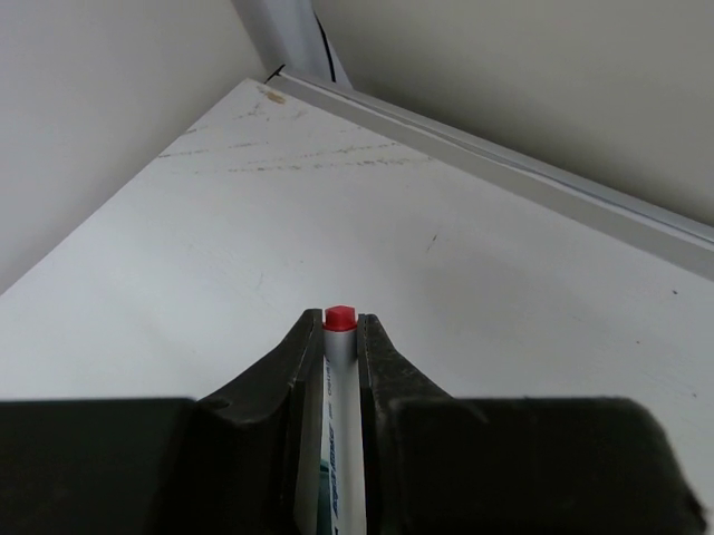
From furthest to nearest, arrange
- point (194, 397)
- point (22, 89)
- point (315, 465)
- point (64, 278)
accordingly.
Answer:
point (64, 278), point (22, 89), point (194, 397), point (315, 465)

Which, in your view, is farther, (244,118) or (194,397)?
(244,118)

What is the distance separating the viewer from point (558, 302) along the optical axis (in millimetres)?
274

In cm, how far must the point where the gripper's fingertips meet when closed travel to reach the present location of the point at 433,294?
15.6

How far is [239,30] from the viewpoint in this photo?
45.6 centimetres

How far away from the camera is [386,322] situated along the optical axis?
0.294 m

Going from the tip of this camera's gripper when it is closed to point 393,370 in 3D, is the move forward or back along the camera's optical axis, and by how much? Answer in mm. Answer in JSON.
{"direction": "back", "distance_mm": 57}

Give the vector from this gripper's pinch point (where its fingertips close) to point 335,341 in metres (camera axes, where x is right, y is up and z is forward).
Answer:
(-0.002, -0.006, -0.006)

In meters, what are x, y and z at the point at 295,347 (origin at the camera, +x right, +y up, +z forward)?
(-0.016, -0.018, 0.108)

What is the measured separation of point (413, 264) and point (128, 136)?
31.6 centimetres

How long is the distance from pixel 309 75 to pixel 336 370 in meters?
0.424

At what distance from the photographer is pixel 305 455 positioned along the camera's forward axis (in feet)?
0.282

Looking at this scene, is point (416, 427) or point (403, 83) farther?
point (403, 83)

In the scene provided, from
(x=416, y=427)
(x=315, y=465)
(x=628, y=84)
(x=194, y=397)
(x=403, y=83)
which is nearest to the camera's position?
(x=416, y=427)

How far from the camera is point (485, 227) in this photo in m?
0.313

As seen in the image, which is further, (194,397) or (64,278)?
(64,278)

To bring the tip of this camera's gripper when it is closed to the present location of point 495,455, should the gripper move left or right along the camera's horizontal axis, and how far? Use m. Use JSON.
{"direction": "right", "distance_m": 0.016}

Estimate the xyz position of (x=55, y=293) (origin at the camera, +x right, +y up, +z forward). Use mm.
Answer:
(-267, -17, 378)

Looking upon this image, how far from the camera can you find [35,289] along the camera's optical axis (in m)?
0.387

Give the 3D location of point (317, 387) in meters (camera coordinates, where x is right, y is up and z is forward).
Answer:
(-0.011, -0.029, 0.110)

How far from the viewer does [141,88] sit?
0.412m

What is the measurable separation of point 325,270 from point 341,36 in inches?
11.45

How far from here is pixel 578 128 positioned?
1.031ft

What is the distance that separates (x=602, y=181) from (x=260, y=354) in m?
0.291

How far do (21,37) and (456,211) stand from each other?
0.360m

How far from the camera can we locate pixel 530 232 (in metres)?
0.303

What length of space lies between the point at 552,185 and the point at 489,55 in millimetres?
108
